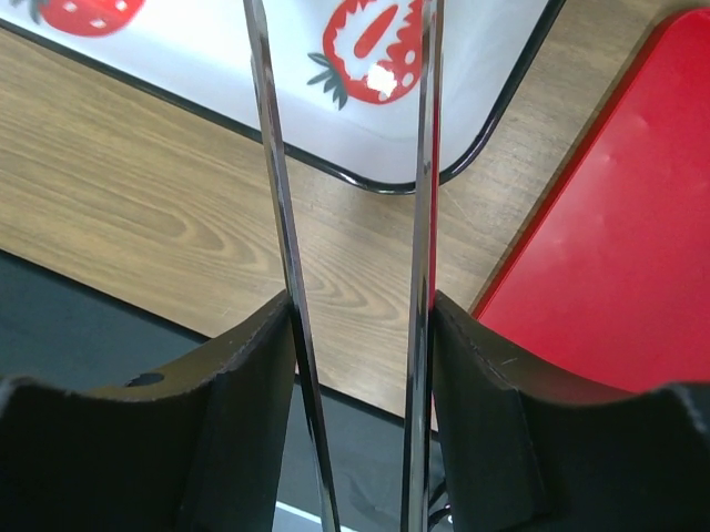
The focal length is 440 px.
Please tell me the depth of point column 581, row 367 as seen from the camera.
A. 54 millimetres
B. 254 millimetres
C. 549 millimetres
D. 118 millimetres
B
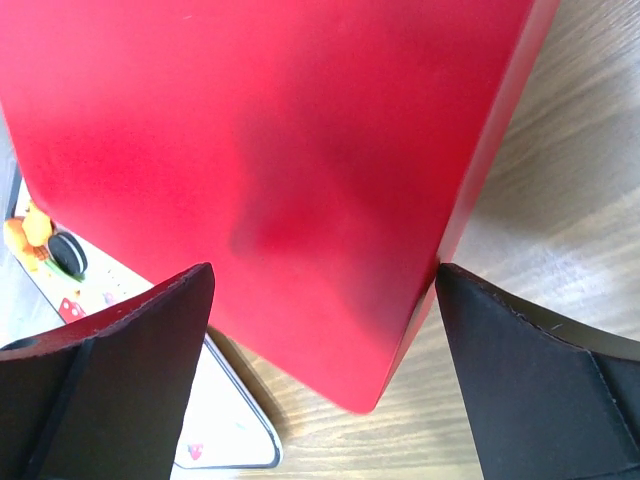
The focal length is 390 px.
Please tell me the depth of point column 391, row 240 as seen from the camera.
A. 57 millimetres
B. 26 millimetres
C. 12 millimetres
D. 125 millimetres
D
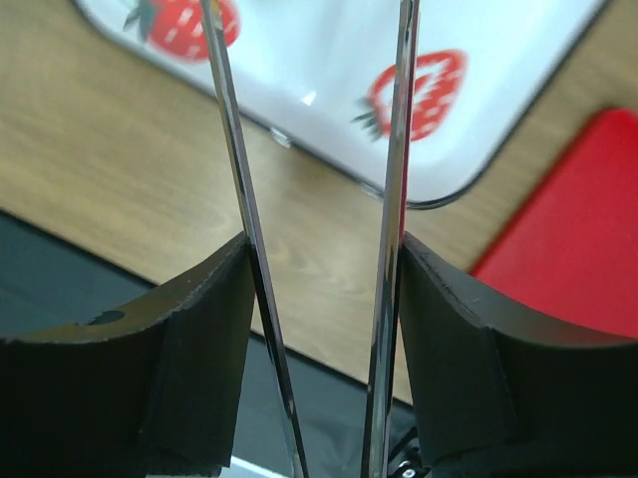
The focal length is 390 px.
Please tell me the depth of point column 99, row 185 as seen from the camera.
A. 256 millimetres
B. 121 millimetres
A
